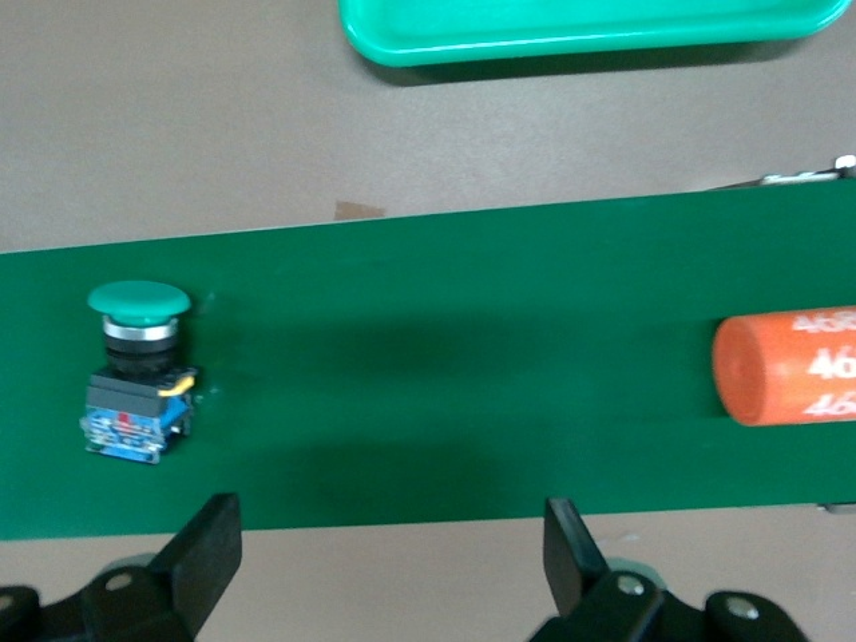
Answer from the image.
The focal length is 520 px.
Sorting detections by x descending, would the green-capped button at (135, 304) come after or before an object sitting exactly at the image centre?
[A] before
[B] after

[B] after

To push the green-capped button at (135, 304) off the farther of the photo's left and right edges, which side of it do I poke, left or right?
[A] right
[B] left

[B] left

